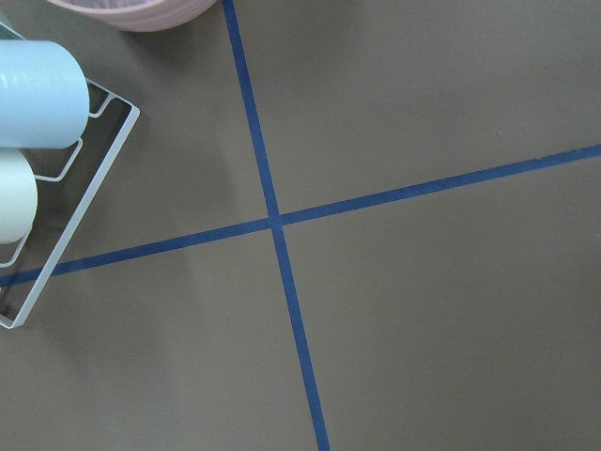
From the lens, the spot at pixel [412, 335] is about 0.377 metres away.
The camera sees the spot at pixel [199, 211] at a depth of 0.390 metres.
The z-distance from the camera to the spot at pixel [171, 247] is 0.390 metres.
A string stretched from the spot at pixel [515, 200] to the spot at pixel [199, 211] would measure 0.275 metres.
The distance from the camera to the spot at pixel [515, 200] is 0.376 metres.
